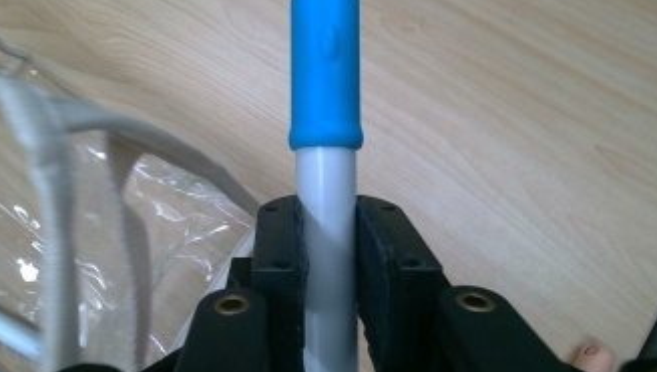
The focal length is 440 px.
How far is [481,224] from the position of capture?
299mm

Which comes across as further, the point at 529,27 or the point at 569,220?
the point at 529,27

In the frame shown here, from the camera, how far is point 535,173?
0.31 m

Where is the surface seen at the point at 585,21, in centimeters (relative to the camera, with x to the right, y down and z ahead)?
(19.2, -12.3, 34.9)

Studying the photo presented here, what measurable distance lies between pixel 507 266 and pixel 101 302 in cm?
26.7

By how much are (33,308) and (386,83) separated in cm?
29.2

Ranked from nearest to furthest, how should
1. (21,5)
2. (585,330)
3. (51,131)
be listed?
(51,131)
(585,330)
(21,5)

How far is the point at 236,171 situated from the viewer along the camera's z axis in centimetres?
30.6

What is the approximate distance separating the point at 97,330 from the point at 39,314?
4.2 cm

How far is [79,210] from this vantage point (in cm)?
29.2

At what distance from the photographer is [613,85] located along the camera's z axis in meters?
0.33

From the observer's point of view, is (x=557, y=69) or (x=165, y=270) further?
(x=557, y=69)

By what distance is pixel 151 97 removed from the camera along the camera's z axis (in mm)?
321

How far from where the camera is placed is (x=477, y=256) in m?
0.29

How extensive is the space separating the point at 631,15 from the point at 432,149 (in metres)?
0.19

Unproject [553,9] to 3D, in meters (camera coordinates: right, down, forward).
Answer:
(0.170, -0.134, 0.352)

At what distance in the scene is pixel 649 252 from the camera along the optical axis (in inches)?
11.64
